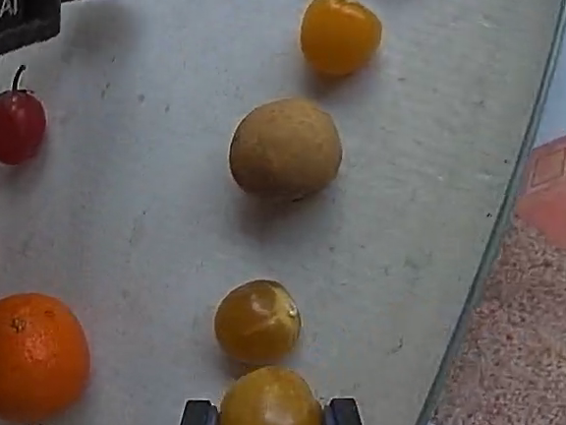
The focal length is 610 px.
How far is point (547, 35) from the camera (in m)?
0.14
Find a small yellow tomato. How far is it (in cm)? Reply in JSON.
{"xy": [338, 33], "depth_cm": 14.5}
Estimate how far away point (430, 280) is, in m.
0.15
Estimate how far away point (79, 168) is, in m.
0.19
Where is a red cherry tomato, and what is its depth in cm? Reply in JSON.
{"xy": [16, 118], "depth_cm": 17.5}
